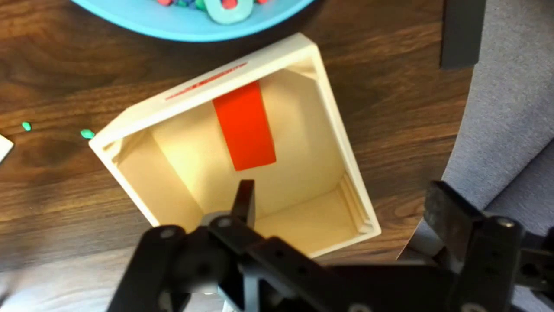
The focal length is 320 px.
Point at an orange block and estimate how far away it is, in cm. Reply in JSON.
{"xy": [246, 130], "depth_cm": 21.8}
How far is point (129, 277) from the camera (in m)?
0.087
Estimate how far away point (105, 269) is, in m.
0.294
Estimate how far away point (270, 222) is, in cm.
26.5
